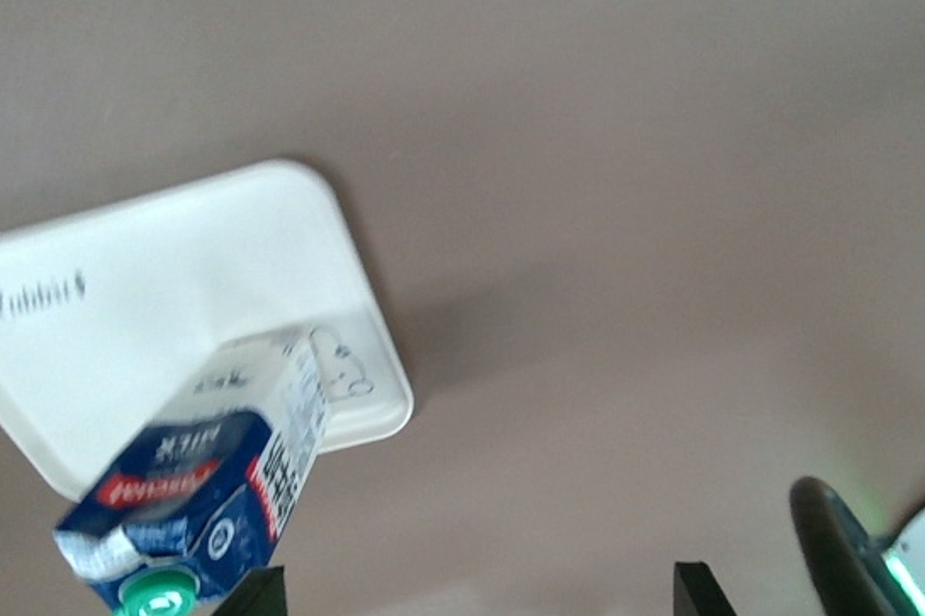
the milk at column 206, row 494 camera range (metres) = 0.31
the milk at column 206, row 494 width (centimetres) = 10
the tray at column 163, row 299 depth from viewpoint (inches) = 18
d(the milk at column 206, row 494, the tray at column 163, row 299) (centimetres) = 20
